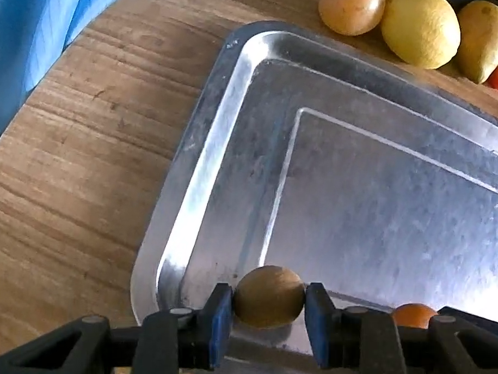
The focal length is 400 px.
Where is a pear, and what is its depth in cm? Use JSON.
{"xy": [484, 37], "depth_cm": 26.9}
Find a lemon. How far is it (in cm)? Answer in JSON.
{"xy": [421, 26], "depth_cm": 24.3}
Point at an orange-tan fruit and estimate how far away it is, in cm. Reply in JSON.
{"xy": [352, 2], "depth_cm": 24.5}
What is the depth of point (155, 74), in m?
0.222
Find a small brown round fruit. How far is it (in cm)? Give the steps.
Position in the image: (269, 296)
Opposite edges: (267, 328), (270, 265)
Size in pixels = sqrt((270 - 267)^2 + (328 - 265)^2) = 63 px
Actual size: about 2.3 cm
Depth = focal length * actual size / size in pixels = 400 * 2.3 / 63 = 14.6 cm
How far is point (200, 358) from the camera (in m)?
0.097
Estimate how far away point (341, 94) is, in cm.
24.9
